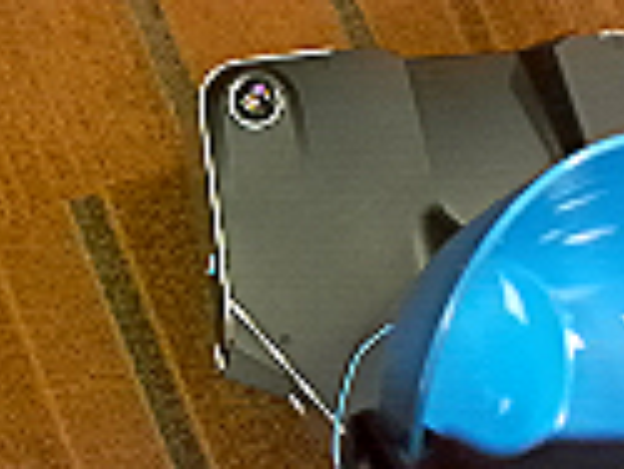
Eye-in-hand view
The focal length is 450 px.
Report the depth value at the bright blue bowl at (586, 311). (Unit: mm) Its depth is about 179 mm.
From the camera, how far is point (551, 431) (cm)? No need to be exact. Approximately 17 cm.
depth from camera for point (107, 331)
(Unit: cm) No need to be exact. Close to 67 cm.
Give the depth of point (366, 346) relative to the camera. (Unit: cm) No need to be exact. The camera is 42 cm from point (366, 346).
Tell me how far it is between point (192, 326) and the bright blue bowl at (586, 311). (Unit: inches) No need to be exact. It comes to 24 in.
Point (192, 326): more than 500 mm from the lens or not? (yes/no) Yes.
